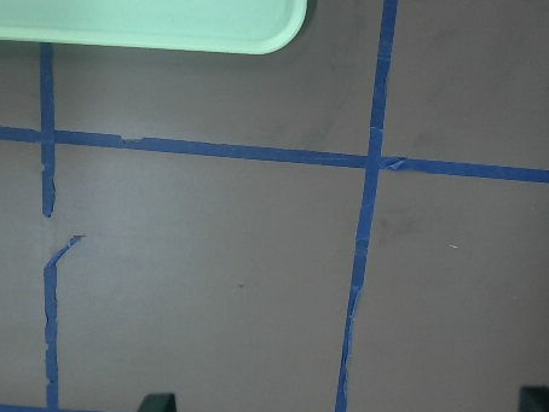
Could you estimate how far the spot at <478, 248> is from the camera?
Roughly 43.6 centimetres.

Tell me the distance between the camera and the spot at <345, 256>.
Roughly 44.1 centimetres.

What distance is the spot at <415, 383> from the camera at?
Roughly 46.9 centimetres.

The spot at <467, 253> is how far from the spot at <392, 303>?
Roughly 7.2 centimetres.

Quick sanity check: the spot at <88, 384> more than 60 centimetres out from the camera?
No.

